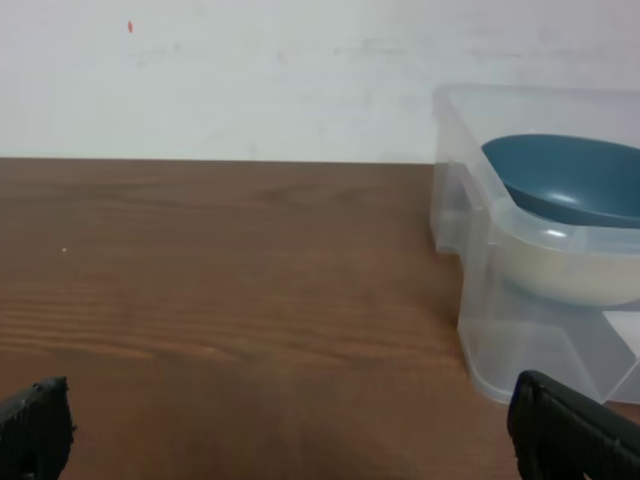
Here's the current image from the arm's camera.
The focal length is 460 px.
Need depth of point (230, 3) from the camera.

Maybe 518 mm.

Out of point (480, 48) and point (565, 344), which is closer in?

Looks like point (565, 344).

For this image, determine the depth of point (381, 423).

Its depth is about 285 mm.

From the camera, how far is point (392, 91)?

Around 578 mm.

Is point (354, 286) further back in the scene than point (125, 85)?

no

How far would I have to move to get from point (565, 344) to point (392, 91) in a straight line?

It's about 394 mm.

